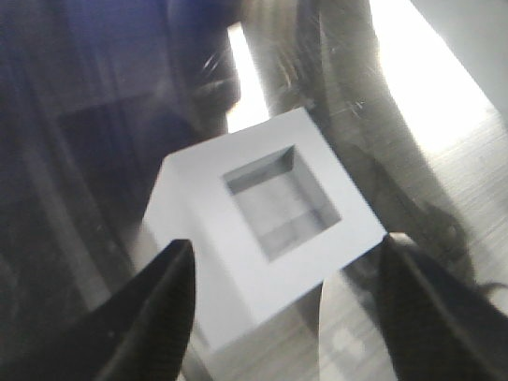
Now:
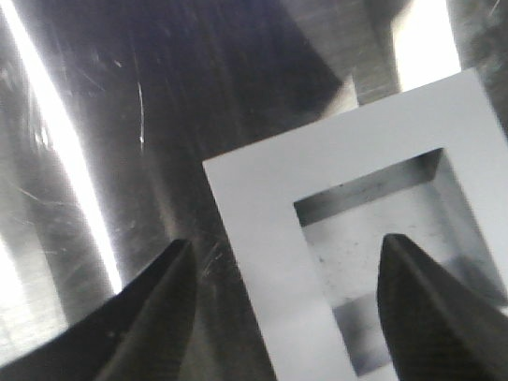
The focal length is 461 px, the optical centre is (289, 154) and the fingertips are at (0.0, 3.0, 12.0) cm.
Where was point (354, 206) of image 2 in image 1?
[252, 185]
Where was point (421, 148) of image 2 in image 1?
[283, 147]
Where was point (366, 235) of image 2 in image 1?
[261, 200]
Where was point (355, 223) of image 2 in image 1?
[254, 194]
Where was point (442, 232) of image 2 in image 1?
[301, 197]
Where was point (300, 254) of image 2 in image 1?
[230, 204]
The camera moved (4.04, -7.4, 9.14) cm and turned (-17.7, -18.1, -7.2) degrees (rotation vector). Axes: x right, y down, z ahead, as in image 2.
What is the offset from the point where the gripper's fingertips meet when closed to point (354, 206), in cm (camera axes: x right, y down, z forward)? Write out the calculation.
Match in image 1: (252, 185)
Lens distortion: small
Without the rotation = (252, 185) rotated by (17.7, 18.1, 7.2) degrees = (407, 43)
Shift in y = 43 - 206 = -163 px
Pixels from centre = 43 - 154 = -111 px
Depth = (focal length · move down - pixels from centre · move ahead) / shift = (461 · (-7.4) - (-111) · 9.14) / (-163) = (-3411.4 - (-1014.54)) / (-163) = -2396.86 / (-163) = 14.7 cm
Right of the camera = (x - centre x) · depth / focal length = (354 - 289) · 14.7 / 461 = 2.1 cm
Down from the camera = (y - centre y) · depth / focal length = (206 - 154) · 14.7 / 461 = 1.7 cm
Offset = (right, down, depth) - fingertips = (2.1, 1.7, 14.7) - (0.0, 3.0, 12.0) = (2.1, -1.3, 2.7) cm
Would the fingertips close on that exact spot? no
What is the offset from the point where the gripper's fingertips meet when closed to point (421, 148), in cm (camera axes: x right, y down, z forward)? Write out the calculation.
Match in image 1: (283, 147)
Lens distortion: small
Without the rotation = (283, 147) rotated by (17.7, 18.1, 7.2) degrees = (449, 3)
Shift in y = 3 - 148 = -145 px
Pixels from centre = 3 - 154 = -151 px
Depth = (focal length · move down - pixels from centre · move ahead) / shift = (461 · (-7.4) - (-151) · 9.14) / (-145) = (-3411.4 - (-1380.14)) / (-145) = -2031.26 / (-145) = 14.0 cm
Right of the camera = (x - centre x) · depth / focal length = (421 - 289) · 14.0 / 461 = 4.0 cm
Down from the camera = (y - centre y) · depth / focal length = (148 - 154) · 14.0 / 461 = -0.2 cm
Offset = (right, down, depth) - fingertips = (4.0, -0.2, 14.0) - (0.0, 3.0, 12.0) = (4.0, -3.2, 2.0) cm
Would the fingertips close on that exact spot? no
